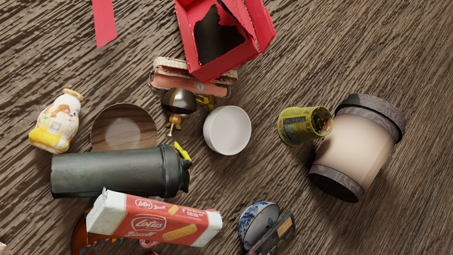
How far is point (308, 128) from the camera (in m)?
0.718
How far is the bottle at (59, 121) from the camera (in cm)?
54.8
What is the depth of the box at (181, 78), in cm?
67.9
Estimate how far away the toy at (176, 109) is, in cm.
65.2
